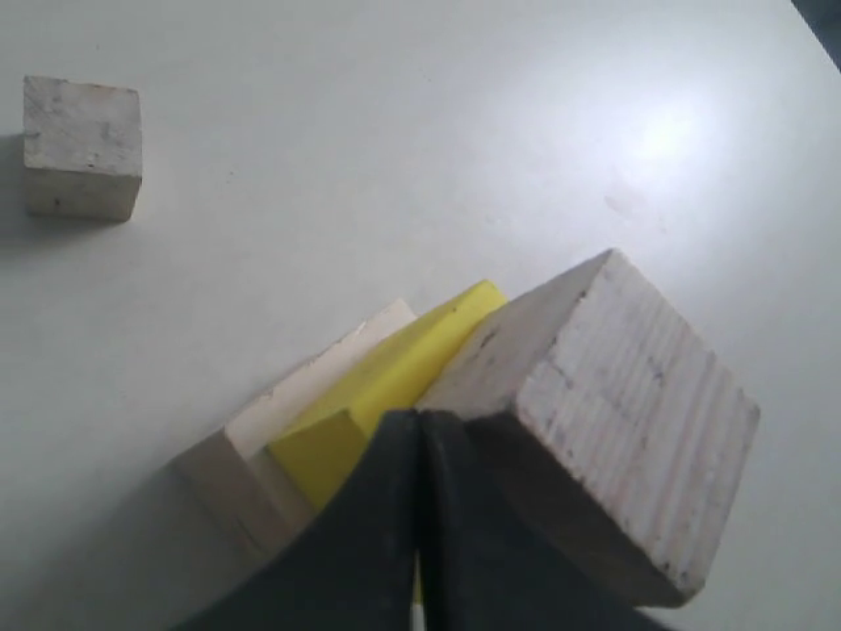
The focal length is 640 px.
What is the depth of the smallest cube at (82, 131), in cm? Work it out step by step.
True size ≈ 5.3 cm
Opposite edges: (80, 217), (84, 83)
Size in pixels = sqrt((84 - 80)^2 + (217 - 83)^2) = 134 px
Distance from the camera = focal length * true size / size in pixels = 640 * 5.3 / 134 = 25.3 cm
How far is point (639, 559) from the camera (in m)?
0.117
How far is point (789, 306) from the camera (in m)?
0.508
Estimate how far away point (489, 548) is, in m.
0.074
